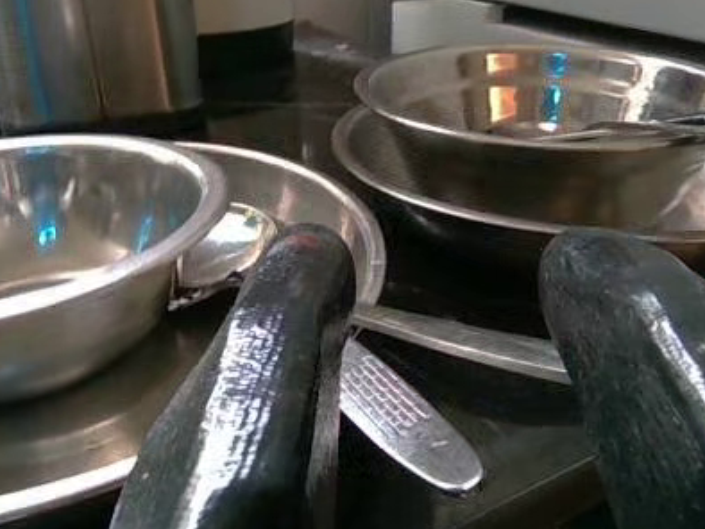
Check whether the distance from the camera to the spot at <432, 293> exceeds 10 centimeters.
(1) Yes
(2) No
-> (1) Yes
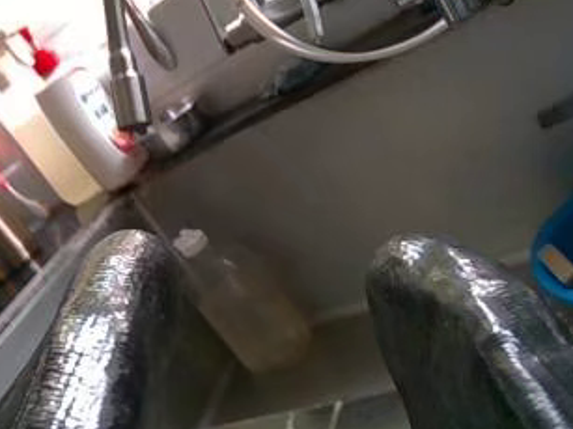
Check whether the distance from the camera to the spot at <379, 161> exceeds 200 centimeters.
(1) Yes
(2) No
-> (2) No
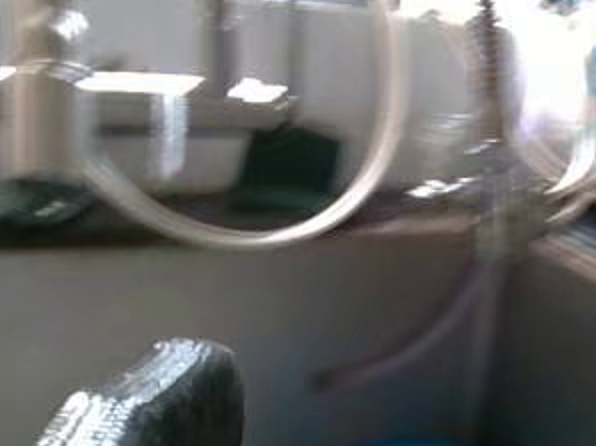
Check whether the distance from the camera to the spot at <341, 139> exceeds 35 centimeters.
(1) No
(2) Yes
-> (2) Yes
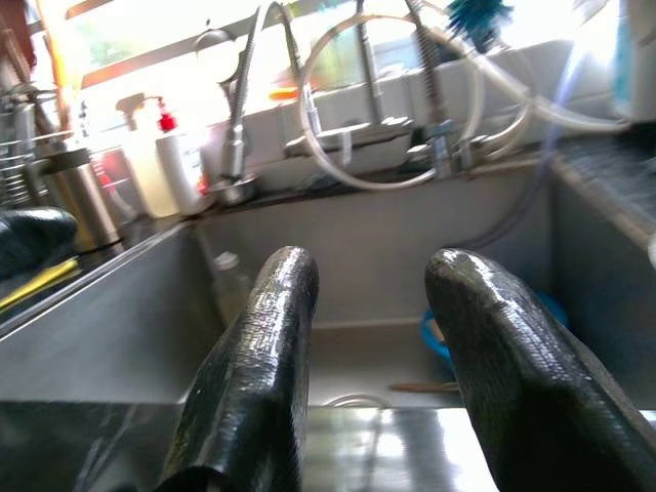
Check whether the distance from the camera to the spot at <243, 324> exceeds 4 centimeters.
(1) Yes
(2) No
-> (1) Yes
